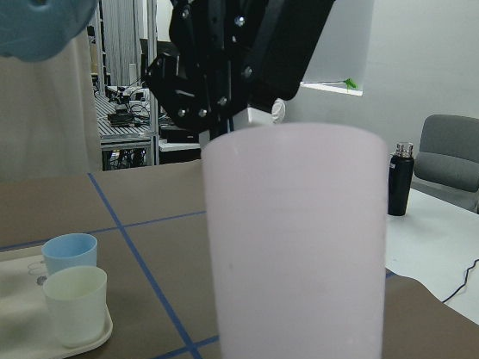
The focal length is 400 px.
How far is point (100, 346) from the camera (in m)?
0.525
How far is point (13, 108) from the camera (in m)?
1.500
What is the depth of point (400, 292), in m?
0.679
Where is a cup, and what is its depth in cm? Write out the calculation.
Pixel: (84, 316)
Edges: (71, 268), (89, 343)
Size in the image = √((89 - 71)² + (343 - 268)²) = 77 px
True size ≈ 10.1 cm
Depth = focal length × true size / size in the image = 400 × 10.1 / 77 = 52.5 cm
